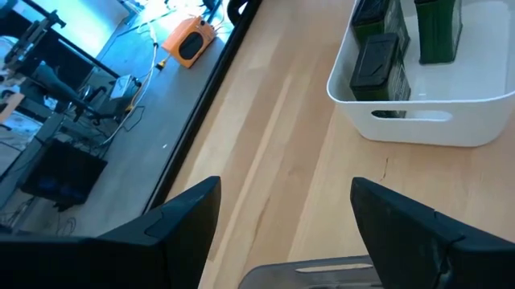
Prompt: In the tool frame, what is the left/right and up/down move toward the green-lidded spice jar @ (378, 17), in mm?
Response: 102 millimetres right and 88 millimetres up.

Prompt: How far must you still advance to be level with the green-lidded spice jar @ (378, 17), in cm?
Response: 17.6 centimetres.

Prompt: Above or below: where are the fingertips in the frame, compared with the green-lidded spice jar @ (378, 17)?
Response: Below.

